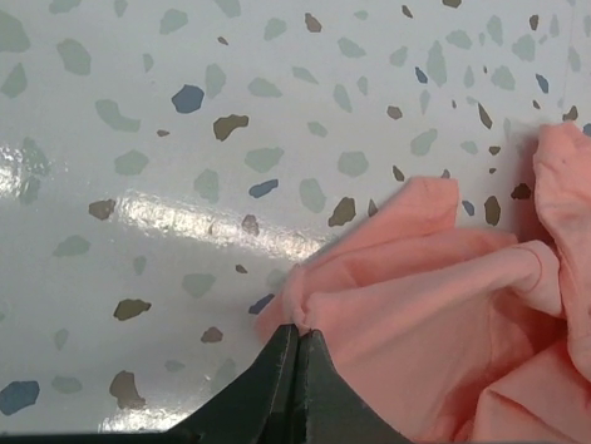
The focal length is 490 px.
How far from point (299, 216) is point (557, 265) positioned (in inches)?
5.33

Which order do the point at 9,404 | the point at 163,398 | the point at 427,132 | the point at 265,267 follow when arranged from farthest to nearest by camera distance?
the point at 427,132, the point at 265,267, the point at 163,398, the point at 9,404

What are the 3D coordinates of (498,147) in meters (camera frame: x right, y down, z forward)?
(0.132, -0.049, 0.314)

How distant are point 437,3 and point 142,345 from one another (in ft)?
0.847

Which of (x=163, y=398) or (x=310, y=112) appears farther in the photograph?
(x=310, y=112)

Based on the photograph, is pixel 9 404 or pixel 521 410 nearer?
pixel 9 404

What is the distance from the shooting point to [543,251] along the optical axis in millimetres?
236

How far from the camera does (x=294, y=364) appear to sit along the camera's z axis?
0.359ft

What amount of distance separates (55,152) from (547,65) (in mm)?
317

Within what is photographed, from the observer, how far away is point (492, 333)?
0.266m

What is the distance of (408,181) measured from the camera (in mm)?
281

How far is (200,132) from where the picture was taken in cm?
23.5

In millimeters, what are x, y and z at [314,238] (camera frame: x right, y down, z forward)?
(10, 9, 254)

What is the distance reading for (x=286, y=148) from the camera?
0.826ft

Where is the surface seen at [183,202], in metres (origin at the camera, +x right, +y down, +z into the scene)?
(-0.051, -0.009, 0.228)

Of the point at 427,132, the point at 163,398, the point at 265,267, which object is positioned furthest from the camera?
the point at 427,132

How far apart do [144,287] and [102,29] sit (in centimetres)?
11.3

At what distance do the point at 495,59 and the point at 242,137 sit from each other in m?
0.185

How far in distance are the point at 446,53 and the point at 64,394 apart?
0.275 meters

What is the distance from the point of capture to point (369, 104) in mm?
275

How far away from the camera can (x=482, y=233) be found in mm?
275

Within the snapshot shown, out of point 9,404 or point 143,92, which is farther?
point 143,92

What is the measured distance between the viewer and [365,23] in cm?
27.9
